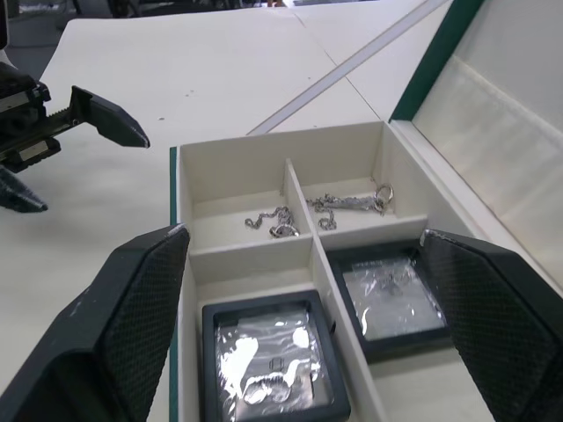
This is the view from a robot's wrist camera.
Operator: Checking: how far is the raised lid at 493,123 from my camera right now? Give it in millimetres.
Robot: approximately 210 mm
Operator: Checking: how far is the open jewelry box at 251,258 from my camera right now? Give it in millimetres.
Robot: approximately 218 mm
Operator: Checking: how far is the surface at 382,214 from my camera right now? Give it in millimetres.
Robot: approximately 270 mm
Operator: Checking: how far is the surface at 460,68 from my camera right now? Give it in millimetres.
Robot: approximately 235 mm
